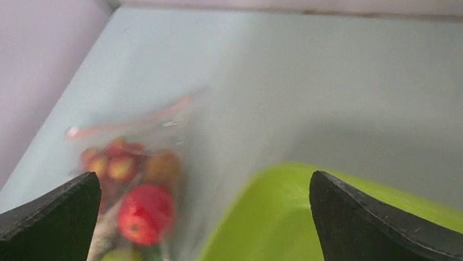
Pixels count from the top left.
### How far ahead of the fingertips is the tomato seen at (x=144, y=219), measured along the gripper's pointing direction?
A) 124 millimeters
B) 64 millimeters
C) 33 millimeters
A) 124 millimeters

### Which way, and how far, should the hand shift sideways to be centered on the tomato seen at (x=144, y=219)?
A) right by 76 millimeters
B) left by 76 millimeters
B) left by 76 millimeters

